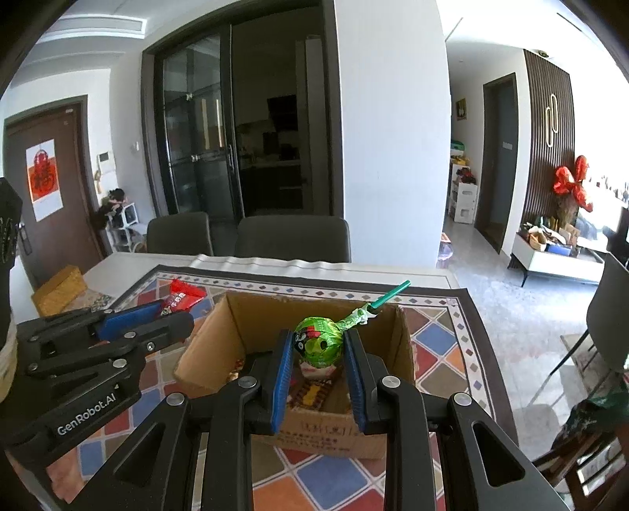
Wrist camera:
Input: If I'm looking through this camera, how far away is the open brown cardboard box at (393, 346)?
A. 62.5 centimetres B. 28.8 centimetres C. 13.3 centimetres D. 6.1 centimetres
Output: B
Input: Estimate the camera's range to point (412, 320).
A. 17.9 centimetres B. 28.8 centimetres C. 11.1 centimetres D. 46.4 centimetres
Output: D
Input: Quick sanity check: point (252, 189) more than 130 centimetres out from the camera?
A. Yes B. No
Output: A
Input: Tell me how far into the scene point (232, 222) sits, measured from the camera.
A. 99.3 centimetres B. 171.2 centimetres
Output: B
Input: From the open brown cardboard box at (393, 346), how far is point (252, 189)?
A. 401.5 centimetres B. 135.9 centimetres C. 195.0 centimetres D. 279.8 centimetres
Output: D
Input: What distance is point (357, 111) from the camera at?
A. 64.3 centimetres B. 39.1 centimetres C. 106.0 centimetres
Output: C
